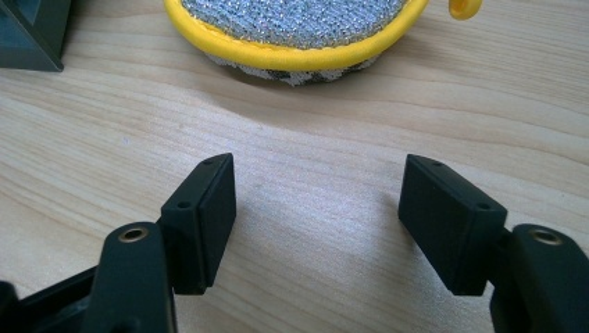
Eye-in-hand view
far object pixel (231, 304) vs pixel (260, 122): Pixel (260, 122).
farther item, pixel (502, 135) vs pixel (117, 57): Pixel (117, 57).
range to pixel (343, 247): 100mm.
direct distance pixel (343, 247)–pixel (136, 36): 143mm.
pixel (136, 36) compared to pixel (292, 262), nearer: Pixel (292, 262).
